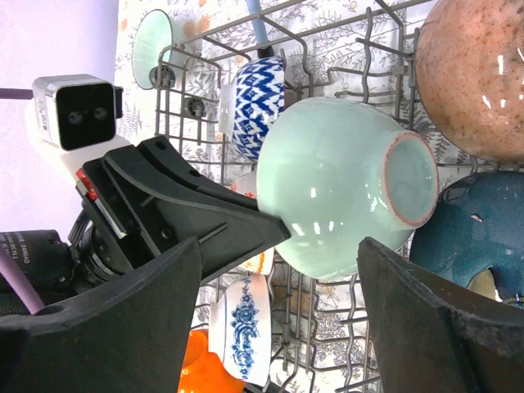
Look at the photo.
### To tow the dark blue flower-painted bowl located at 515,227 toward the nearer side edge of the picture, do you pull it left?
no

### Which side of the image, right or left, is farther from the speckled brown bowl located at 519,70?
left

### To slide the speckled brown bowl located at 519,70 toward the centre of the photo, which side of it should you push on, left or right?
right

